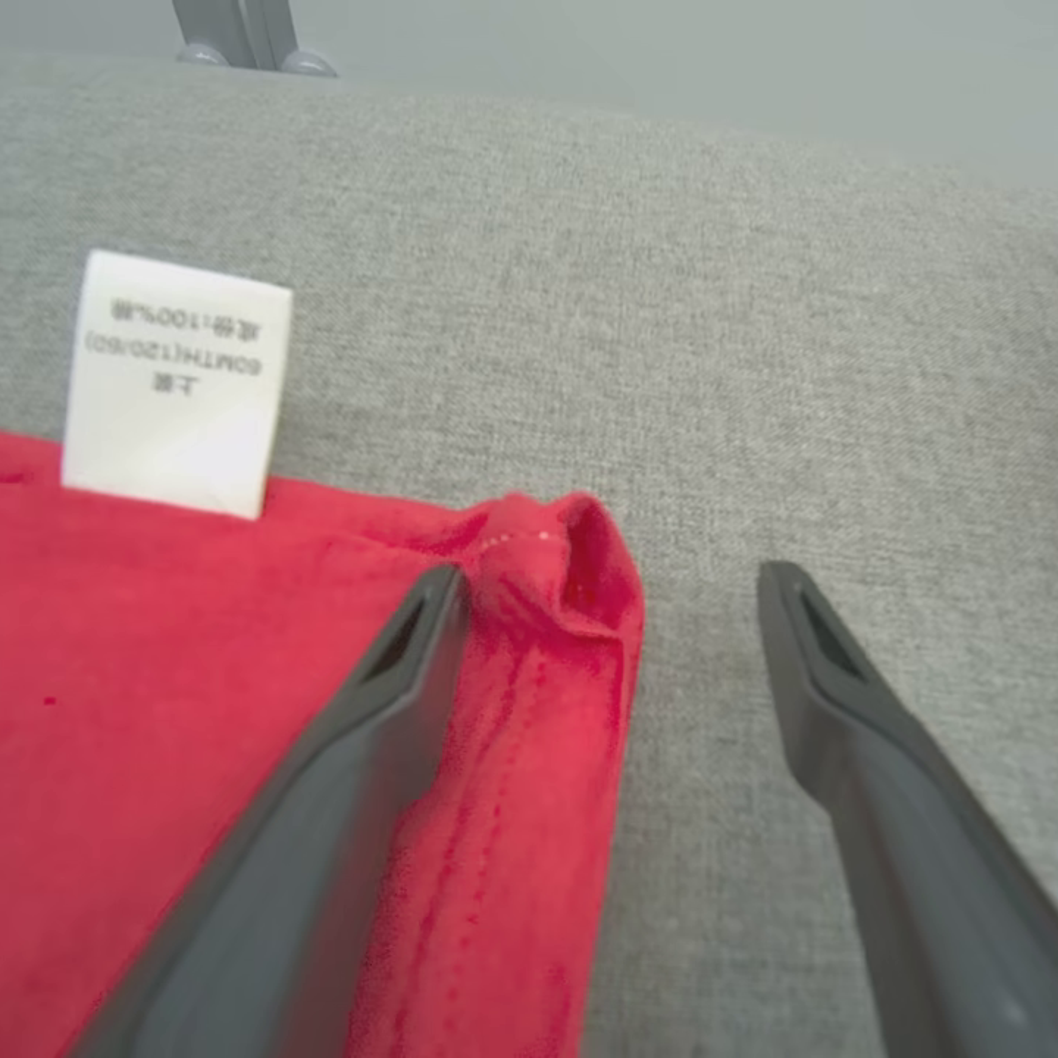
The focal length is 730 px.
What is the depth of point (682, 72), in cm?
46.1
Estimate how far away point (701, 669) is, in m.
0.104
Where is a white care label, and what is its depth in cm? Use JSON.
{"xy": [177, 381], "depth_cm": 9.8}
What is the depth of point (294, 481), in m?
0.107
